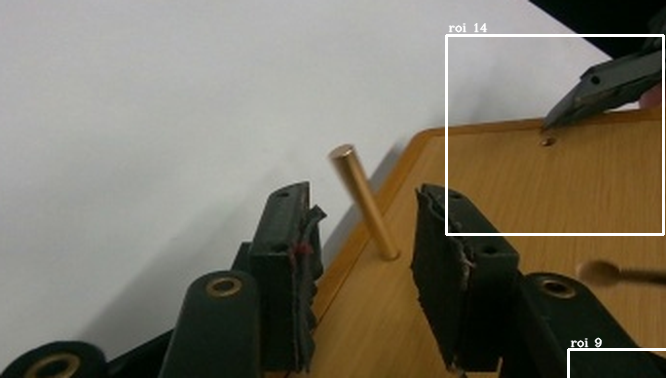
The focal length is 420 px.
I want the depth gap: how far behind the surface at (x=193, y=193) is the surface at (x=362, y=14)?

120 millimetres.

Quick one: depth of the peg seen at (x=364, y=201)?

121 millimetres.

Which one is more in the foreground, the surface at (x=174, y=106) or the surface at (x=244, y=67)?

The surface at (x=174, y=106).

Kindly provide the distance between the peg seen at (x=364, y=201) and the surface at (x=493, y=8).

315 millimetres.

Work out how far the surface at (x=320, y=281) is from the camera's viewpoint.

138 millimetres.

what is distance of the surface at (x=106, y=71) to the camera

170 millimetres.

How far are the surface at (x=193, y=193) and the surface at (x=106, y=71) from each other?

66 millimetres.

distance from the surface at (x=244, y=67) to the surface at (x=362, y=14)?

108 millimetres.

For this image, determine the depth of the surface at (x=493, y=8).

364 millimetres.

